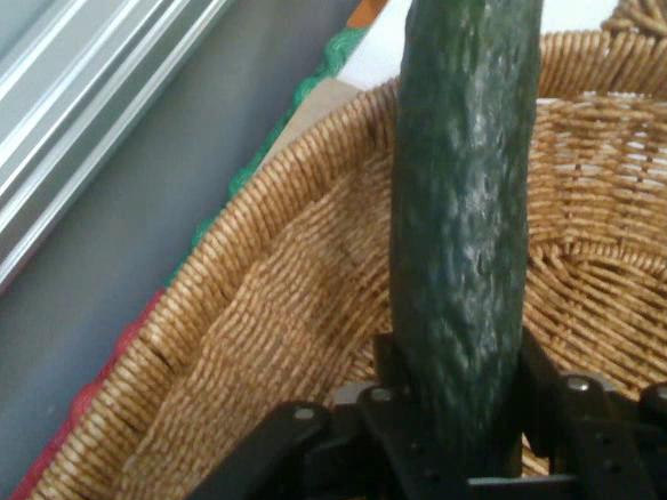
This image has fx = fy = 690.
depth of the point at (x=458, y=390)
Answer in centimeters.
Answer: 14.9cm
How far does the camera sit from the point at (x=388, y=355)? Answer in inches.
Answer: 6.3in
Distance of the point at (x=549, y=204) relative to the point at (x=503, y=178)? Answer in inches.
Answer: 4.6in
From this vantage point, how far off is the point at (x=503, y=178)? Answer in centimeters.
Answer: 15.0cm
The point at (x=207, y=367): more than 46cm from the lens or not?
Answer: No
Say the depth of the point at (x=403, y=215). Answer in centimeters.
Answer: 15.5cm
